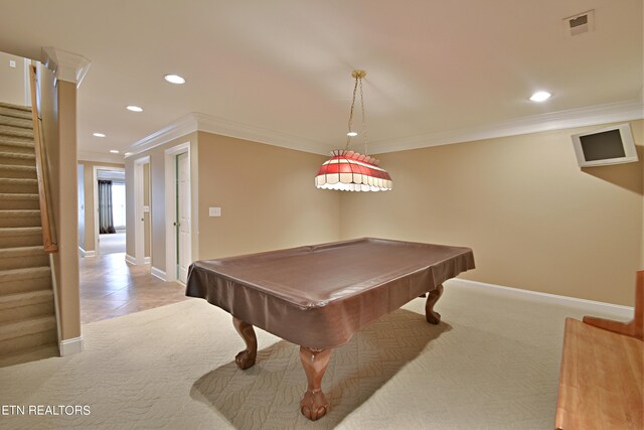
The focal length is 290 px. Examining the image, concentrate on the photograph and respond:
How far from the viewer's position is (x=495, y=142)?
4047 millimetres

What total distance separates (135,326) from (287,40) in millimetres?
2987

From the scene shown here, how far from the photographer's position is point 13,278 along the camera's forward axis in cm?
254

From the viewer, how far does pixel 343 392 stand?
76.7 inches

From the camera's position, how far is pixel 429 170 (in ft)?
15.3

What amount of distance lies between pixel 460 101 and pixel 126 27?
3.06 metres

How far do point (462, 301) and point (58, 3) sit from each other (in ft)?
14.8

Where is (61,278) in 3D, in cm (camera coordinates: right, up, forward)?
(-207, -51, 232)

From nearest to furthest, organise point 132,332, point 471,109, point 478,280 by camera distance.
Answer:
point 132,332
point 471,109
point 478,280

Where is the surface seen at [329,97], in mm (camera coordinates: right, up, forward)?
(79, 1235, 3049)

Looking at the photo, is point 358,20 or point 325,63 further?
point 325,63

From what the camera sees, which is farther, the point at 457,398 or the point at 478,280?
the point at 478,280

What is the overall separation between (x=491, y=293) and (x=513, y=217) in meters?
1.09

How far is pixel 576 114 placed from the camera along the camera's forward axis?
344cm

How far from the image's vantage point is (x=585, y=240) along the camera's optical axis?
347cm

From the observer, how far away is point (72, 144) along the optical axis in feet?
7.72

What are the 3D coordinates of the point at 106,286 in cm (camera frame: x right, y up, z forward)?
(-317, -105, 427)

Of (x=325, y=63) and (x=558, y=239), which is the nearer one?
(x=325, y=63)

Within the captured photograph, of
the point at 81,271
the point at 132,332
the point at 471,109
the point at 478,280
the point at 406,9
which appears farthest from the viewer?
the point at 81,271

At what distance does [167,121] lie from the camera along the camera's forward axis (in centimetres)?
395

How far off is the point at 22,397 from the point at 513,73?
430 cm

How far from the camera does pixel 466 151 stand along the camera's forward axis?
14.1ft

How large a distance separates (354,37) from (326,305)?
1.74 metres
